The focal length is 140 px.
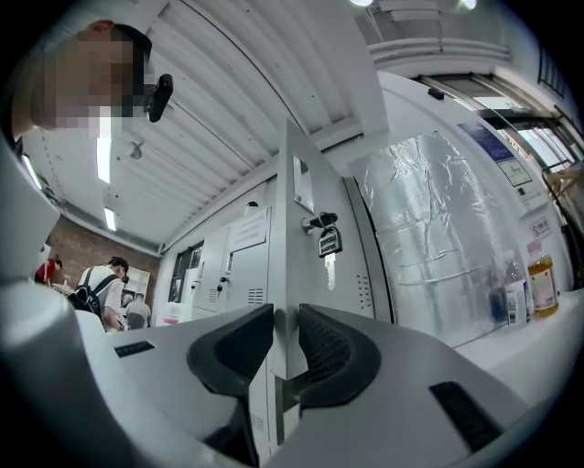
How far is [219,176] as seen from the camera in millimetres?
1624

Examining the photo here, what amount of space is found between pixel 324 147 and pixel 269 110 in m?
0.621

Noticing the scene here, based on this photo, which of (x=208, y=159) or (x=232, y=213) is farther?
(x=232, y=213)

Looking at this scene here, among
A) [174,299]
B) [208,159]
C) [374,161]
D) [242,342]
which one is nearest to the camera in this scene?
[242,342]

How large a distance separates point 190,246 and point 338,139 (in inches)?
142.35

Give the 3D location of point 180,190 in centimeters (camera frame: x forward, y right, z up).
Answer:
(172.5, -169.4, 67.6)

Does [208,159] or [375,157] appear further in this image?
[208,159]

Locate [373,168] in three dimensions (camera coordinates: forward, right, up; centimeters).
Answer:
(44.3, 30.3, 24.5)

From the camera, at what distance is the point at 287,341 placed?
3.89 inches

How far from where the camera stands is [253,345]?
0.246 feet

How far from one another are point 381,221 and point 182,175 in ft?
7.263

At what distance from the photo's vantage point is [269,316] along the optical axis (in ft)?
0.322

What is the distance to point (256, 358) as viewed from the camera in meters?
0.074

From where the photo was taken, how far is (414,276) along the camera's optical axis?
0.894 ft

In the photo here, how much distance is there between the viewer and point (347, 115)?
1041 mm

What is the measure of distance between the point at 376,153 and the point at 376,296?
1.706 ft

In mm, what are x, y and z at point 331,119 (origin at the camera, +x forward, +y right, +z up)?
(1090, 386, 1104)

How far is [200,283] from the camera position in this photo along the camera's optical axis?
26.16 inches

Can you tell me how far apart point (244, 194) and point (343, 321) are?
1828 millimetres

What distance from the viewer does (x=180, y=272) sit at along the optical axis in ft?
9.273

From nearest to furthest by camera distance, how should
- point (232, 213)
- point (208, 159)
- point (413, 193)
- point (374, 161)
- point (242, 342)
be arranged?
point (242, 342) → point (413, 193) → point (374, 161) → point (208, 159) → point (232, 213)

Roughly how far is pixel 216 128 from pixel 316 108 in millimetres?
978

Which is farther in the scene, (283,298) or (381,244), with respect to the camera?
(381,244)
